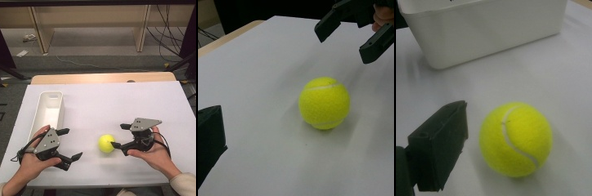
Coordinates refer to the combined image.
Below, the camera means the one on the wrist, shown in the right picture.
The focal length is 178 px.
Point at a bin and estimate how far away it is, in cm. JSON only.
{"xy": [480, 33], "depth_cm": 27.9}
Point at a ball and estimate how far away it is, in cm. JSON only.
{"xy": [516, 139], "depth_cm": 13.2}
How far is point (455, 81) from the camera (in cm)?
27.4
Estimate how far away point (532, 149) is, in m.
0.14
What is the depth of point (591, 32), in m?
0.37
